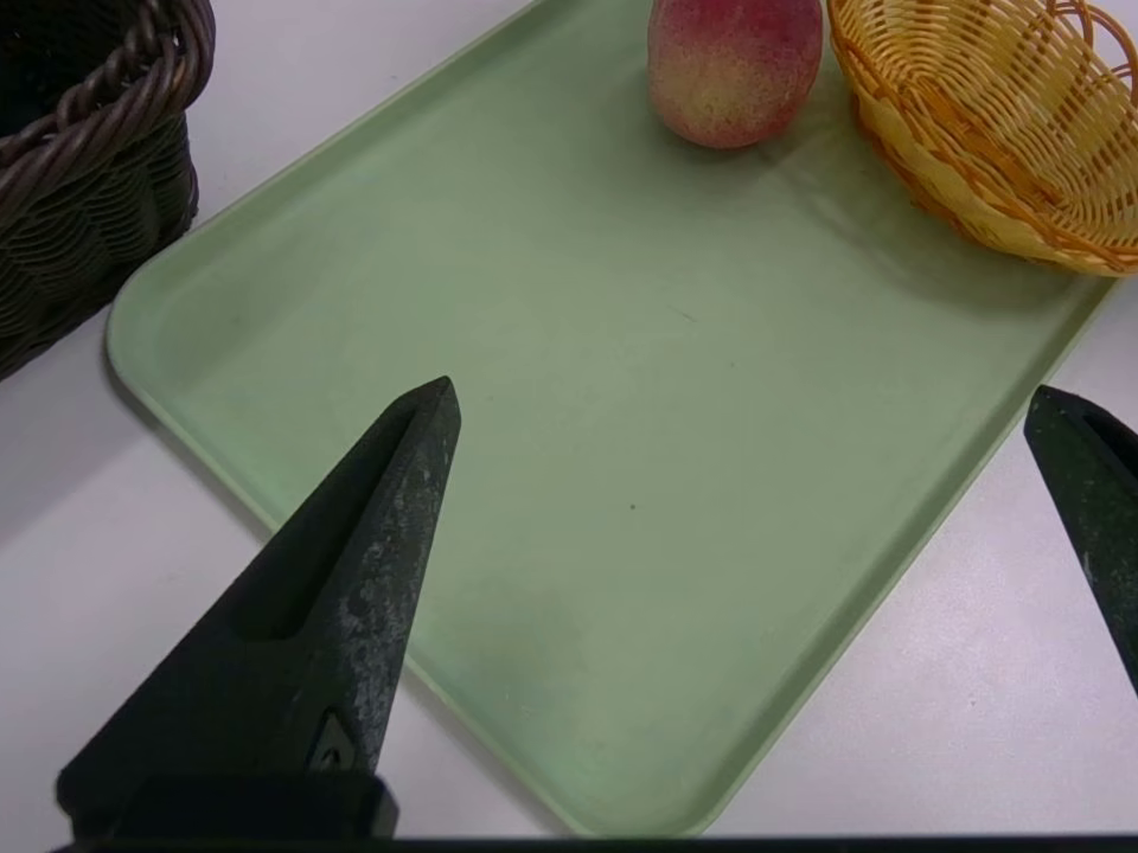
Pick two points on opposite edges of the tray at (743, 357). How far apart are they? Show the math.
Physical size ≈ 27.2 cm
Edge pixels: (335, 137), (884, 593)
Size in the image = √((884 − 335)² + (593 − 137)²) = 714 px
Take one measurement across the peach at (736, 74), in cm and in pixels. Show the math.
Physical size ≈ 6.4 cm
Edge pixels: (649, 74), (816, 74)
Size in the image = 816 − 649 = 167 px
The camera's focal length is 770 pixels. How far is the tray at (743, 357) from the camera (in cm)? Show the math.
Distance from the camera = focal length × physical size ÷ size in the image = 770 × 27.2 ÷ 714 = 29.3 cm
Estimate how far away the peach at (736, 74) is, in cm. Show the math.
Distance from the camera = focal length × physical size ÷ size in the image = 770 × 6.4 ÷ 167 = 29.5 cm
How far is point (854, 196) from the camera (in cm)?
33.2
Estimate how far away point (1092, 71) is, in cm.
32.6
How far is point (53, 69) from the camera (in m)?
0.27
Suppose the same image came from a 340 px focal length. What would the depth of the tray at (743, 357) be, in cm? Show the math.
Distance from the camera = focal length × physical size ÷ size in the image = 340 × 27.2 ÷ 714 = 13.0 cm
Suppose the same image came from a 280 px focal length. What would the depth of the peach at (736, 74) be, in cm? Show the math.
Distance from the camera = focal length × physical size ÷ size in the image = 280 × 6.4 ÷ 167 = 10.7 cm
